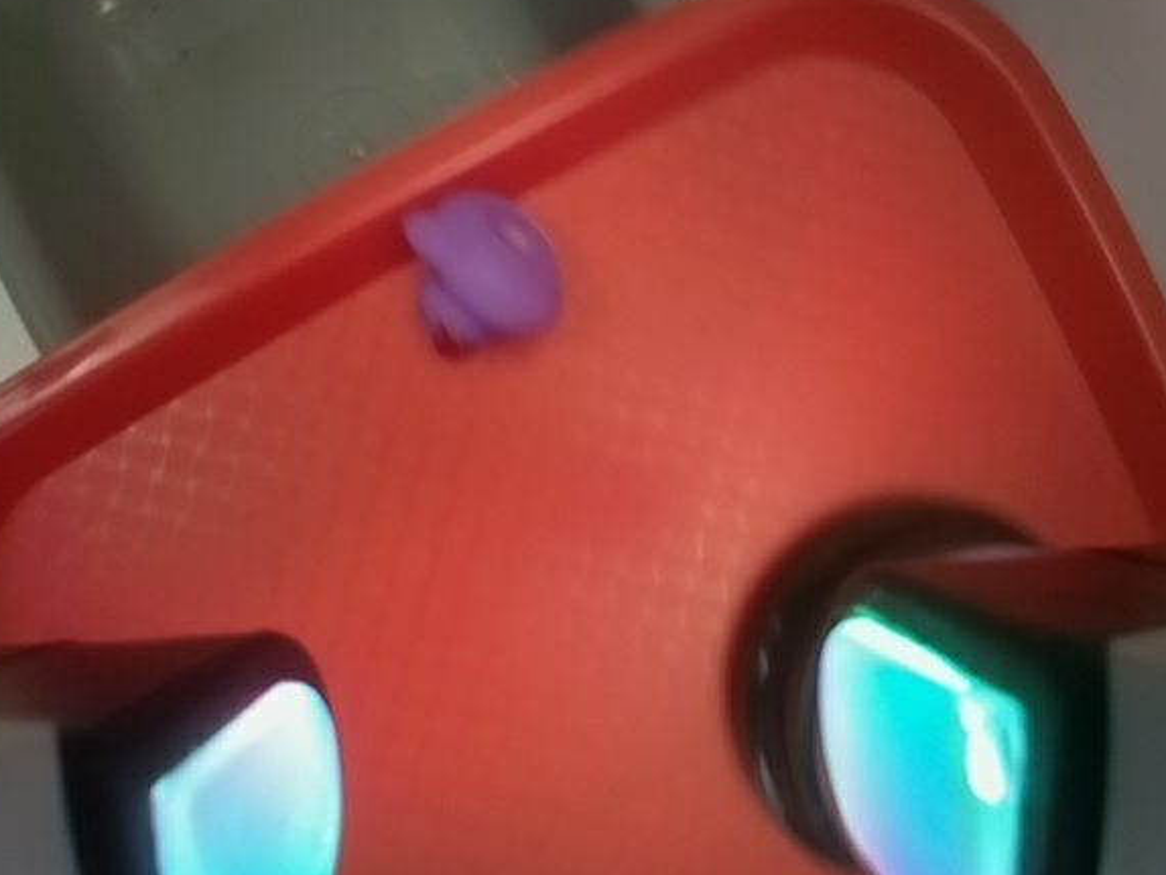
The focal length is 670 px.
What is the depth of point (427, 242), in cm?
12.4
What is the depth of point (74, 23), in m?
0.194
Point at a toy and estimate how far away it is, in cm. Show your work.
Position in the image: (486, 273)
Endpoints: (467, 192), (502, 340)
Apparent size = √((502 - 467)² + (340 - 192)²) = 152 px
Physical size ≈ 3.1 cm
Depth = focal length · physical size / apparent size = 670 · 3.1 / 152 = 13.7 cm
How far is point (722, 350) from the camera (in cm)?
15.5
